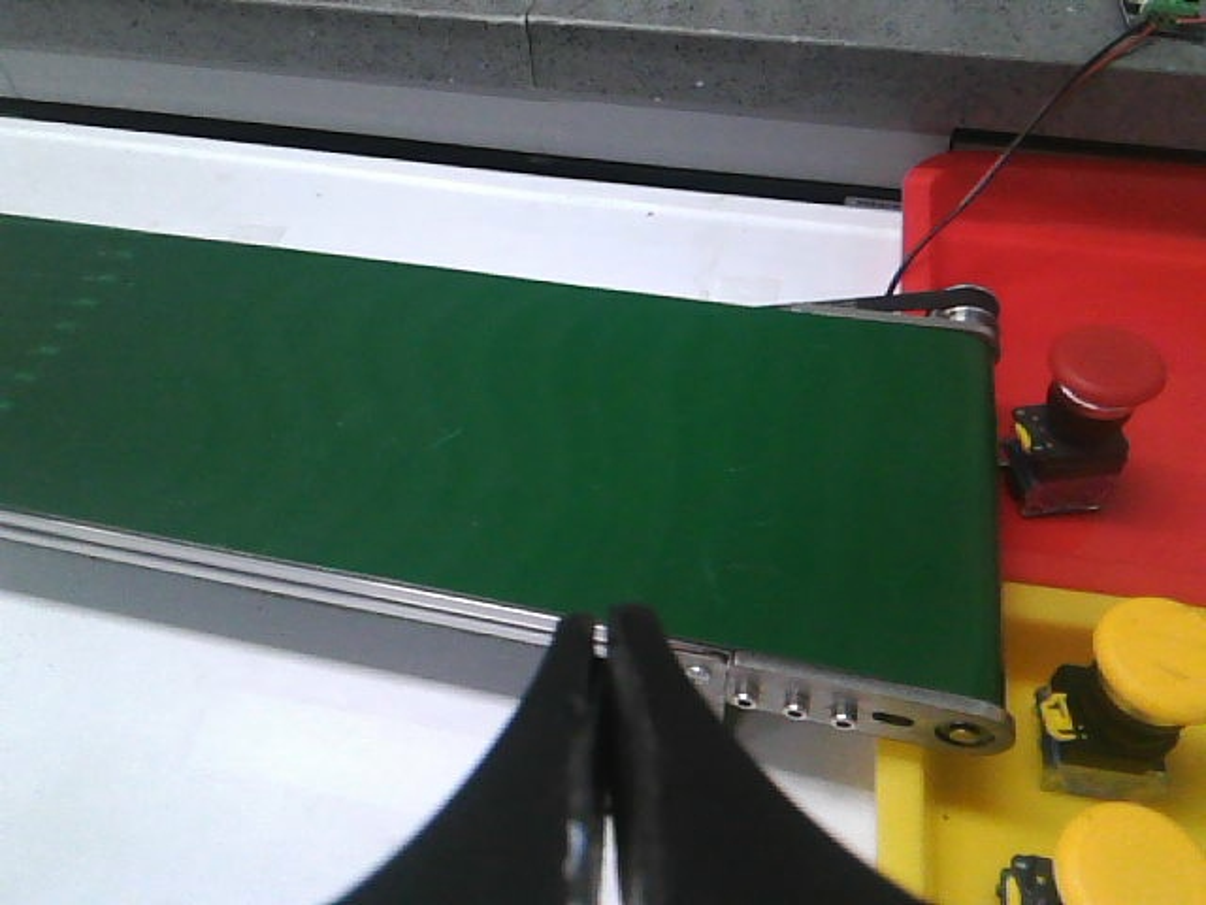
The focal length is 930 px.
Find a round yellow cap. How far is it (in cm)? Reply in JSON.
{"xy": [1150, 641], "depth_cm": 26.0}
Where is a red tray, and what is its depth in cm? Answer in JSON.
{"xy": [1078, 240], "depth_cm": 47.8}
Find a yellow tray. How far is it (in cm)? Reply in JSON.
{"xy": [956, 811], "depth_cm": 30.6}
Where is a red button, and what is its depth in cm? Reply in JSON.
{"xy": [1112, 368], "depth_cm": 32.6}
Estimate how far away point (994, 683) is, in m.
0.263
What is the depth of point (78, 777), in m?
0.333
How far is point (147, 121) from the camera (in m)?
0.602
